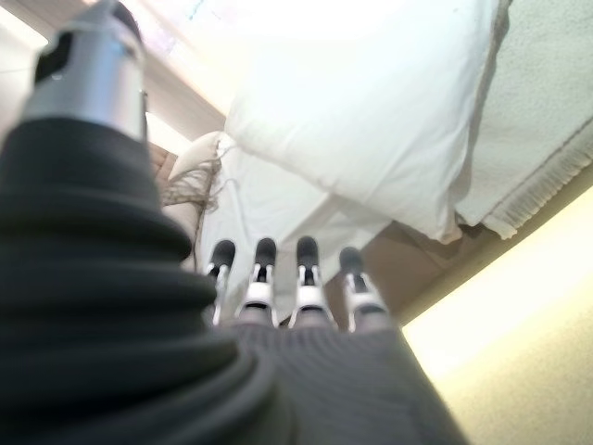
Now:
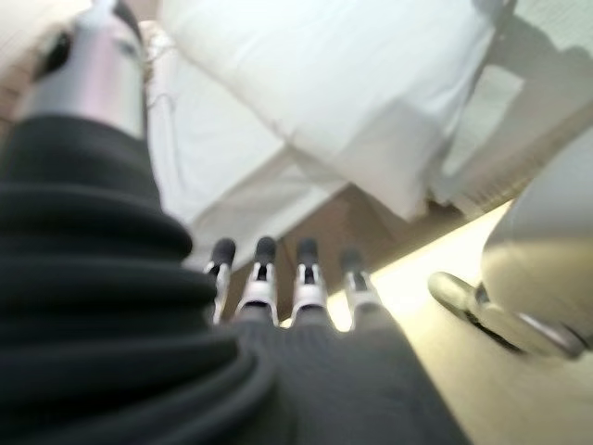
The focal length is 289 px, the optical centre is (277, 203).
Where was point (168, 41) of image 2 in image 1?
[231, 143]
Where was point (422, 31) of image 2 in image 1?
[419, 99]
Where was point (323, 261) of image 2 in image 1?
hidden
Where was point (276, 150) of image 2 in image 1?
[322, 200]
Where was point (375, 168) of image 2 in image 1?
[405, 199]
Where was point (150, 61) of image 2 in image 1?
[218, 159]
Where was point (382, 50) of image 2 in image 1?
[392, 115]
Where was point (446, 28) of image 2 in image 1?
[436, 93]
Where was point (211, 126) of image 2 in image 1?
[269, 193]
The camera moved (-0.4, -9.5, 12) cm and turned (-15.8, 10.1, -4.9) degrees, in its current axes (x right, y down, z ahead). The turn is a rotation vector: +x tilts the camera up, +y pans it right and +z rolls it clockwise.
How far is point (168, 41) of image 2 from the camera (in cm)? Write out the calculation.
Same point in image 1: (231, 143)
Lens distortion: too large to triangulate
Estimated depth ≈ 145.7 cm
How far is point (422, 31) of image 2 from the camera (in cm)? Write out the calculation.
Same point in image 1: (419, 99)
Lens distortion: too large to triangulate
Estimated depth ≈ 40.9 cm
